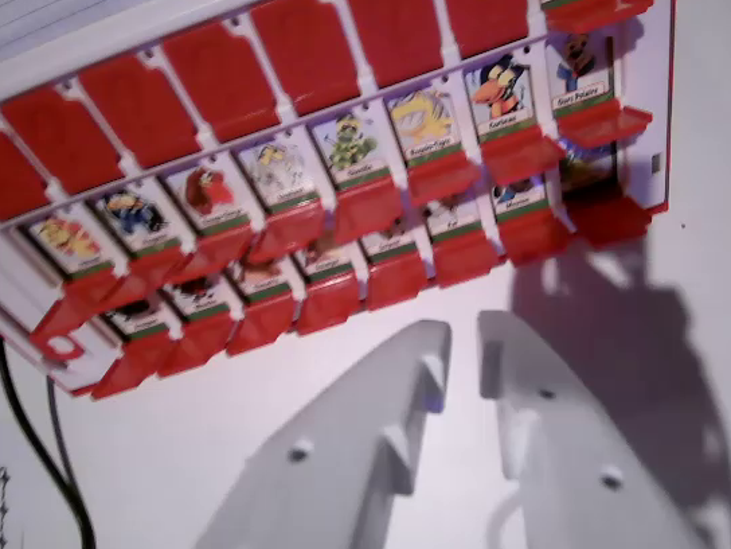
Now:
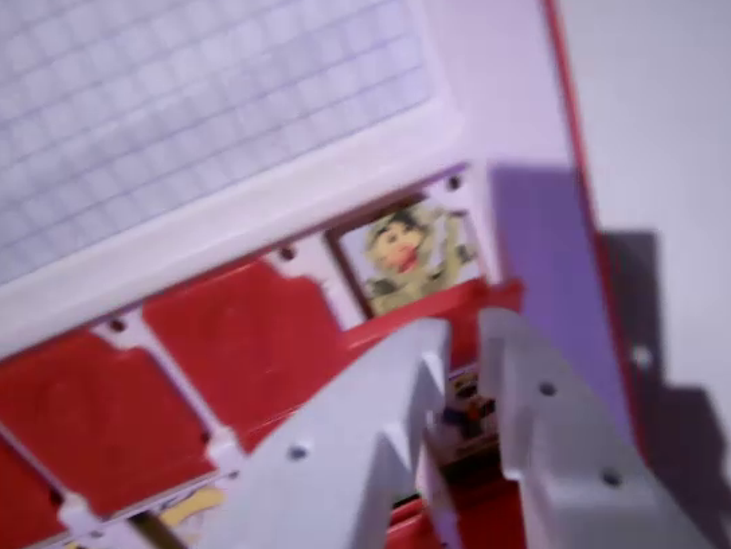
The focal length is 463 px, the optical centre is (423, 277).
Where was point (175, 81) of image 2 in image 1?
out of view
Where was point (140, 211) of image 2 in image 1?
out of view
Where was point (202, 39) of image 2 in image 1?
out of view
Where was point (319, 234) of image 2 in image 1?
out of view
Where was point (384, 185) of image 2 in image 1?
out of view
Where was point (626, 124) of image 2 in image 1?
out of view
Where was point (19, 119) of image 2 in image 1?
out of view
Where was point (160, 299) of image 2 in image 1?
out of view
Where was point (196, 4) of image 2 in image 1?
out of view
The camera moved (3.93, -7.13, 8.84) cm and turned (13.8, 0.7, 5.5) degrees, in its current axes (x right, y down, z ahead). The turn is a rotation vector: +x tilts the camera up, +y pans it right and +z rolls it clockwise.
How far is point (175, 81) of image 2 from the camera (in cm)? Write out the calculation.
Match in image 1: out of view, so can't triangulate
Estimated depth ≈ 7.1 cm
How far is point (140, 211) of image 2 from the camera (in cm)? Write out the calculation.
Match in image 1: out of view, so can't triangulate
Estimated depth ≈ 7.6 cm
